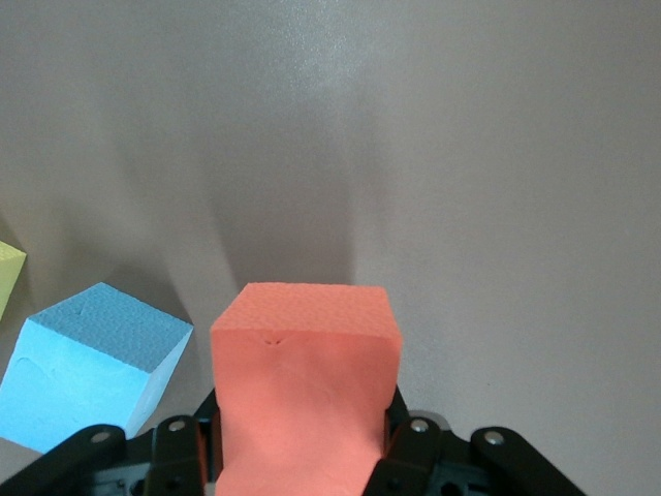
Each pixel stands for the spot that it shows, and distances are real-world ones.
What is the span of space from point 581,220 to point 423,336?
0.112 meters

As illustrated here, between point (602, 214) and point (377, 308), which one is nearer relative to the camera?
point (377, 308)

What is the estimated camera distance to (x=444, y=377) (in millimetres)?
244

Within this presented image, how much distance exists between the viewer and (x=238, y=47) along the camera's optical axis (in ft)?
0.685

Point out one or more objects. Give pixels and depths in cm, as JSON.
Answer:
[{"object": "light blue block", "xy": [89, 377], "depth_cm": 17.9}, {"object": "orange block", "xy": [305, 393], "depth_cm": 12.3}]

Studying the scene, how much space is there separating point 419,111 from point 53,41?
19.6cm

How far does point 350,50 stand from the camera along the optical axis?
0.687ft

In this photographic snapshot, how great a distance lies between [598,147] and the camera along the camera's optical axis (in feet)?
0.717

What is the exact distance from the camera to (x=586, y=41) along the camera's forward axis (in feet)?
0.685

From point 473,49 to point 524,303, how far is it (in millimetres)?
145

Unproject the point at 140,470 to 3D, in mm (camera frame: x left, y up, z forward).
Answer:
(50, -57, 103)

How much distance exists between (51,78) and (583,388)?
0.354m

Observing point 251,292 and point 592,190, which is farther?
point 592,190

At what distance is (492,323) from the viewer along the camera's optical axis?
9.35 inches

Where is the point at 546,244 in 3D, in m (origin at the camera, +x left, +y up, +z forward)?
(-0.122, 0.005, 0.229)

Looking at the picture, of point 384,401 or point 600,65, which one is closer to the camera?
point 384,401

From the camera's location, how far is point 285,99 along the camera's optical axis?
214 mm

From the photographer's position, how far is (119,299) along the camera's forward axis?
224 millimetres
